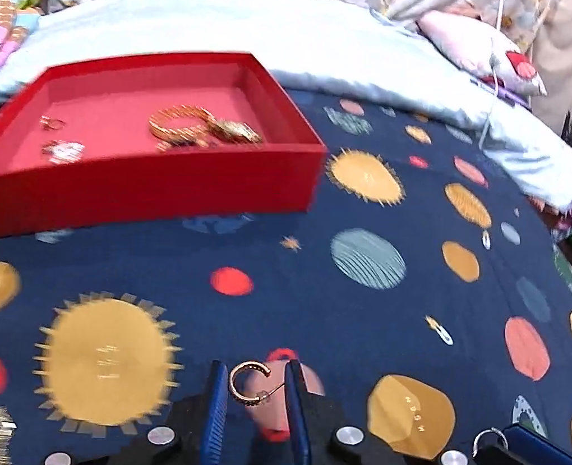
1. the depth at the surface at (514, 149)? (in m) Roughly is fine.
0.51 m
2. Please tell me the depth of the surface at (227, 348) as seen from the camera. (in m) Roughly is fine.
0.15 m
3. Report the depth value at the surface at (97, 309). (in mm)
150 mm
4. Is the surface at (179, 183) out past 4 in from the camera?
yes
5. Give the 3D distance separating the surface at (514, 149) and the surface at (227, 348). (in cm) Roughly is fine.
60 cm
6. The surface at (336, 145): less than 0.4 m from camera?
yes
